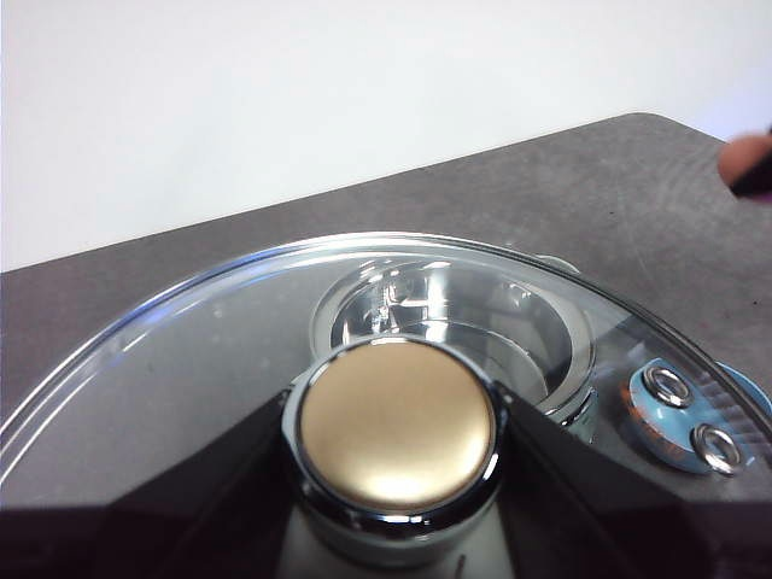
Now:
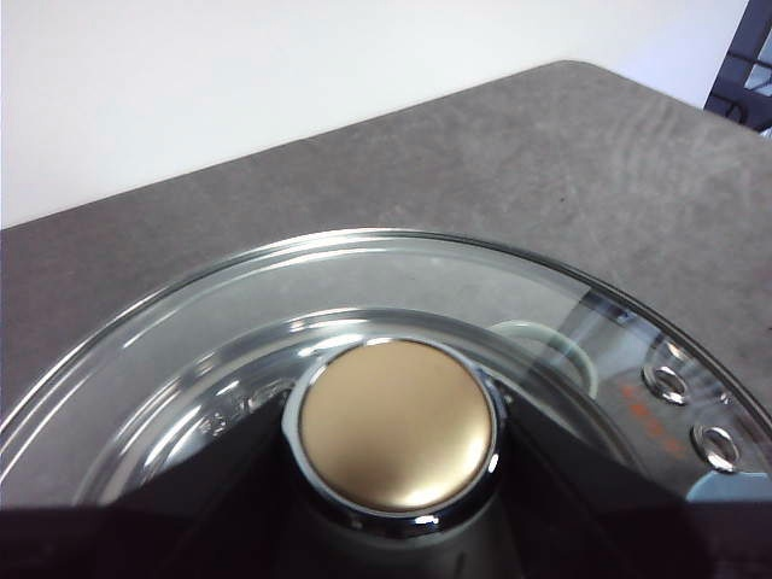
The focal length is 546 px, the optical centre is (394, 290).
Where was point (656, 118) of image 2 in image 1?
[705, 158]
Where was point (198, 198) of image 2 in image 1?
[348, 202]
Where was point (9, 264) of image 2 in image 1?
[233, 235]
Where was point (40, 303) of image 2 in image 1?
hidden
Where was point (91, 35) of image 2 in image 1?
[297, 95]
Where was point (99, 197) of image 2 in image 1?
[285, 199]
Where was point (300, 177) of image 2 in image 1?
[418, 192]
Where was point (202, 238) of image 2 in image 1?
[350, 226]
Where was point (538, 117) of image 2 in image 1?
[604, 155]
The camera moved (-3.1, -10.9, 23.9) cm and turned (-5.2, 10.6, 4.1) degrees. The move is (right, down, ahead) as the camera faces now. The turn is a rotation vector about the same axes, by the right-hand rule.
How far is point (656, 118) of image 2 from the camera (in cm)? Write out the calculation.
Same point in image 1: (705, 158)
Lens distortion: small
Without the rotation = (705, 158) rotated by (5.2, -10.6, -4.1) degrees = (578, 100)
Disparity in x = 578 - 656 = -78 px
Pixels from centre = 578 - 394 = 184 px
Depth = (focal length * move right - pixels from centre * move ahead) / disparity = (546 * (-3.1) - 184 * 23.9) / (-78) = (-1692.6 - 4397.6) / (-78) = -6090.2 / (-78) = 78.1 cm
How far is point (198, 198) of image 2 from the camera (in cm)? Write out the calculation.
Same point in image 1: (348, 202)
Lens distortion: small
Without the rotation = (348, 202) rotated by (5.2, -10.6, -4.1) degrees = (233, 154)
Disparity in y = 154 - 198 = -44 px
Pixels from centre = 154 - 290 = -136 px
Depth = (focal length * move down - pixels from centre * move ahead) / disparity = (546 * (-10.9) - (-136) * 23.9) / (-44) = (-5951.4 - (-3250.4)) / (-44) = -2701 / (-44) = 61.4 cm
